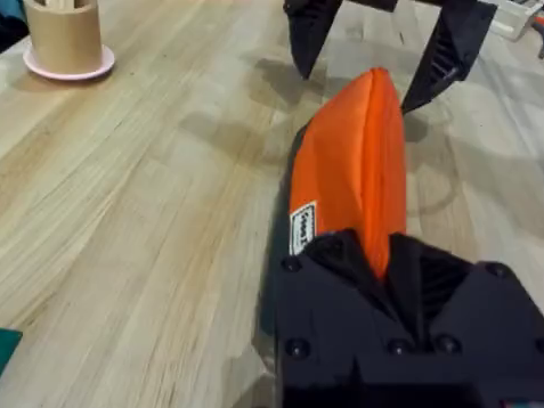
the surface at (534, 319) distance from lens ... 11.3 cm
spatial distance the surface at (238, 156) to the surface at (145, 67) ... 16.0 cm
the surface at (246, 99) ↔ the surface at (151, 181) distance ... 15.2 cm
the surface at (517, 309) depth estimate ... 11.6 cm
